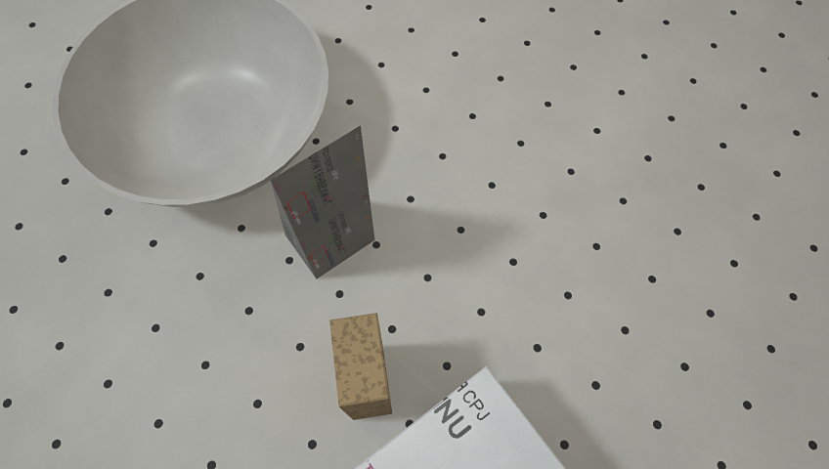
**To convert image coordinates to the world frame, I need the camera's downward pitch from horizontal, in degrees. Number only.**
68

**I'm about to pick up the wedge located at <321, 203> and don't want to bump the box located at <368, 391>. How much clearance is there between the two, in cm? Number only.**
4.5

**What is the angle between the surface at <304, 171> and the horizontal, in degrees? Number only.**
90

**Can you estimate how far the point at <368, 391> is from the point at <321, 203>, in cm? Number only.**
8.4

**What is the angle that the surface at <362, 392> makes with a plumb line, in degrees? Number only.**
90

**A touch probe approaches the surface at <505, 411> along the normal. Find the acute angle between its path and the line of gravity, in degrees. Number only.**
0

